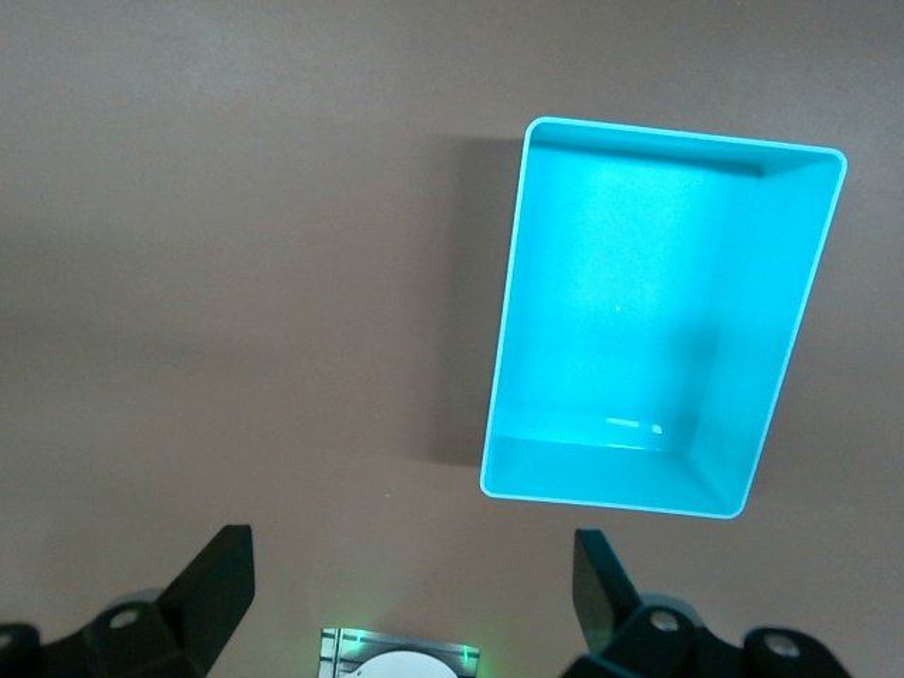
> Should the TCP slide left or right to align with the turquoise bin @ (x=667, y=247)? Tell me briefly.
Right, that's it.
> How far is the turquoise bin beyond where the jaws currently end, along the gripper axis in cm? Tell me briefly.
About 37.1 cm.
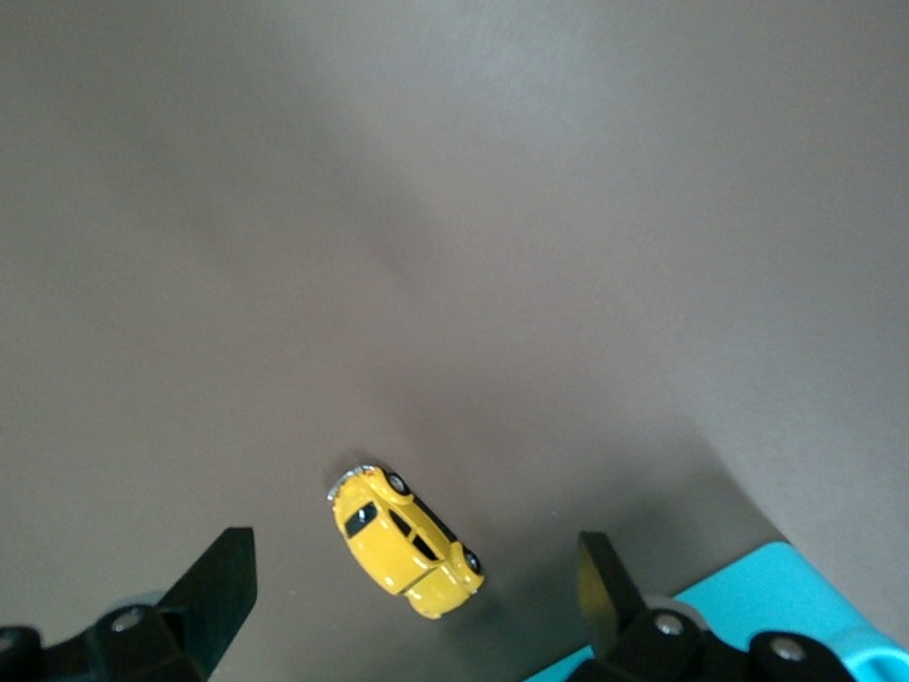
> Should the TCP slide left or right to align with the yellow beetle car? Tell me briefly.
Left, that's it.
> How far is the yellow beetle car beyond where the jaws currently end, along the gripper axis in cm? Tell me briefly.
About 14.7 cm.
